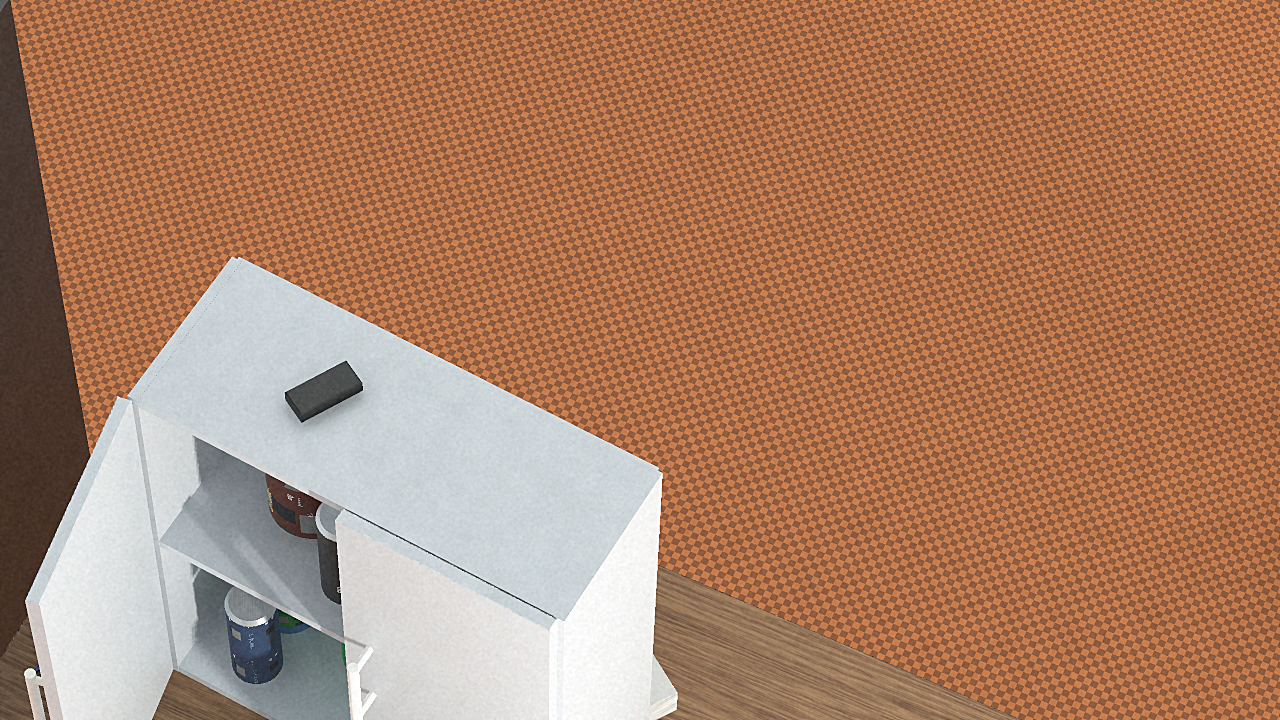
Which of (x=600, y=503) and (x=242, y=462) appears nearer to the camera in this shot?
(x=600, y=503)

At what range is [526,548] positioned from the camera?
12.373ft

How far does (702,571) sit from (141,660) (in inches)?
51.58

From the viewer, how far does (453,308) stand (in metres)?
5.533

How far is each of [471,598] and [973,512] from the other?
5.670ft

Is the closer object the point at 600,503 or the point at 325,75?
the point at 600,503

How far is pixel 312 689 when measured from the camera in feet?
14.047

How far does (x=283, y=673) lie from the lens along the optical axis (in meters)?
4.291

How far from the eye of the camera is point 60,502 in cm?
478.6

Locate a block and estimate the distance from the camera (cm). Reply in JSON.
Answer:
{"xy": [323, 391], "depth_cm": 383.6}

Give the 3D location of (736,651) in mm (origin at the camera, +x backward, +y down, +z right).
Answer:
(-4329, 304, 101)

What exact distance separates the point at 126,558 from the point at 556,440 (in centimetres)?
45.9

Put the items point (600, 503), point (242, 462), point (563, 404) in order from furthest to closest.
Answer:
1. point (563, 404)
2. point (242, 462)
3. point (600, 503)

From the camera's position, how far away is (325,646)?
14.135 ft

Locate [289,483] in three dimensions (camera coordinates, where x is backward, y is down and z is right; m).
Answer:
(-3.810, 0.113, -0.322)

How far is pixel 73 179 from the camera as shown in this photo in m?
5.629

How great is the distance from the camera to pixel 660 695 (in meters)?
4.256

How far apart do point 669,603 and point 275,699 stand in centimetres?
42.5
